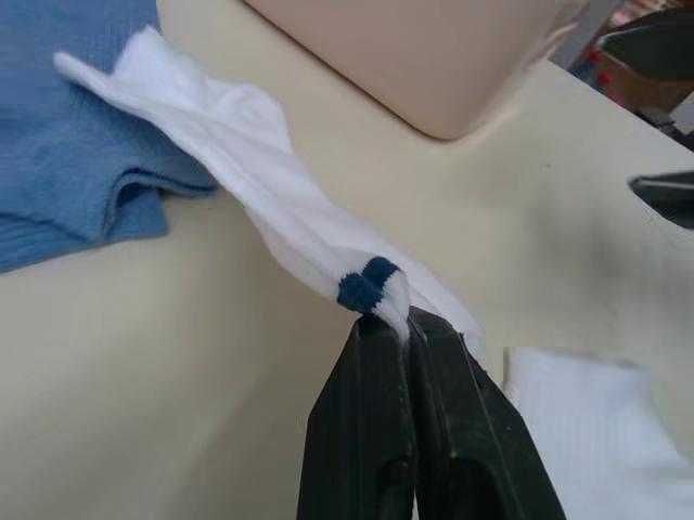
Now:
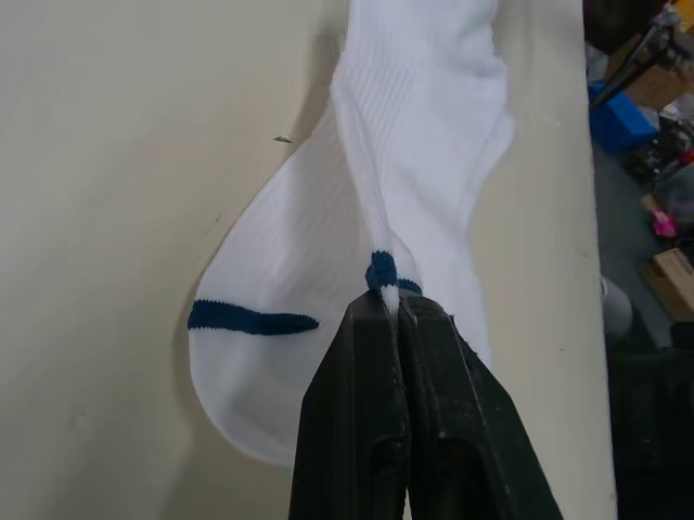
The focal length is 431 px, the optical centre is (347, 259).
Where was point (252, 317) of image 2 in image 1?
moved
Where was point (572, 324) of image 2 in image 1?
out of view
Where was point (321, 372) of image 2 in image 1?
on the gripper
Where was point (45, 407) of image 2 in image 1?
out of view
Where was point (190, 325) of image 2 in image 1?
moved
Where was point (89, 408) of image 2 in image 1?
out of view
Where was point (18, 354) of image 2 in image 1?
out of view
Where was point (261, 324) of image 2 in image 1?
moved
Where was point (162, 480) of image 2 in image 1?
out of view
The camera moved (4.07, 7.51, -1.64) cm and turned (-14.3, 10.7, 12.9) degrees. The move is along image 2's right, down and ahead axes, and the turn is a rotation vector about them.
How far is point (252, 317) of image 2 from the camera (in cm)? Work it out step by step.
Match in image 1: it moved, so can't triangulate
Depth ≈ 11.8 cm
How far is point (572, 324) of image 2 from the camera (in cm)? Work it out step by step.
Match in image 1: out of view, so can't triangulate
Depth ≈ 18.5 cm
